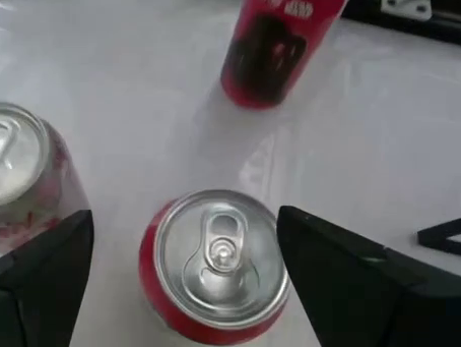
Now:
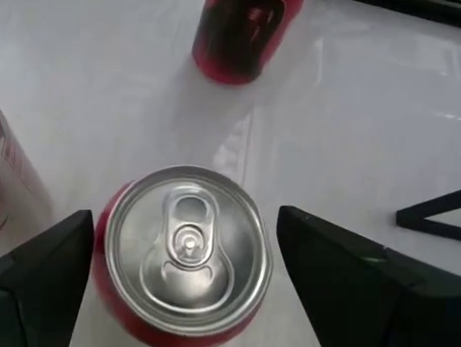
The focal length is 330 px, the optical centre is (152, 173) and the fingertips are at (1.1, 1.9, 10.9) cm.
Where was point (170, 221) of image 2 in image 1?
[207, 234]
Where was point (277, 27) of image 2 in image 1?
[299, 61]
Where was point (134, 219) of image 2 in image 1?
[177, 232]
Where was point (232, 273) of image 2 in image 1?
[258, 278]
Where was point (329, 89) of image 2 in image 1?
[351, 111]
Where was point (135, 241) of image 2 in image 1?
[178, 250]
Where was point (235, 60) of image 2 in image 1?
[260, 89]
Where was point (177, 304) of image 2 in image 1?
[213, 303]
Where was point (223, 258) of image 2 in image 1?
[251, 266]
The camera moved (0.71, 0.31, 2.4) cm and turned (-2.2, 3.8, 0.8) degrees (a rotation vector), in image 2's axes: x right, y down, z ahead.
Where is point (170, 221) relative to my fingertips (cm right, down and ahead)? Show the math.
In image 1: (207, 234)
Lens distortion: small
With the camera's turn undone = (207, 234) rotated by (2.2, -3.8, -0.8) degrees = (185, 220)
Parallax in x = 185 − 170 = 15 px
Pixels from centre = 185 − 152 = 33 px
Depth = (focal length × move right − pixels from centre × move ahead) / parallax = (330 × 0.71 − 33 × 2.4) / 15 = (234.3 − 79.2) / 15 = 155.1 / 15 = 10.3 cm
Right of the camera = (x − centre x) × depth / focal length = (170 − 152) × 10.3 / 330 = 0.6 cm
Down from the camera = (y − centre y) × depth / focal length = (221 − 173) × 10.3 / 330 = 1.5 cm
From the fingertips = (right, down, depth) − fingertips = (0.6, 1.5, 10.3) − (1.1, 1.9, 10.9) = (-0.5, -0.4, -0.6) cm
If I closed now, would that point be between the fingertips? yes
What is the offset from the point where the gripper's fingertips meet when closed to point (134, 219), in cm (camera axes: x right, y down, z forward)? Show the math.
In image 1: (177, 232)
Lens distortion: small
With the camera's turn undone = (177, 232) rotated by (2.2, -3.8, -0.8) degrees = (156, 219)
Parallax in x = 156 − 134 = 22 px
Pixels from centre = 156 − 152 = 4 px
Depth = (focal length × move right − pixels from centre × move ahead) / parallax = (330 × 0.71 − 4 × 2.4) / 22 = (234.3 − 9.6) / 22 = 224.7 / 22 = 10.2 cm
Right of the camera = (x − centre x) × depth / focal length = (134 − 152) × 10.2 / 330 = -0.6 cm
Down from the camera = (y − centre y) × depth / focal length = (219 − 173) × 10.2 / 330 = 1.4 cm
From the fingertips = (right, down, depth) − fingertips = (-0.6, 1.4, 10.2) − (1.1, 1.9, 10.9) = (-1.7, -0.5, -0.7) cm
If I closed now, would that point be between the fingertips? yes
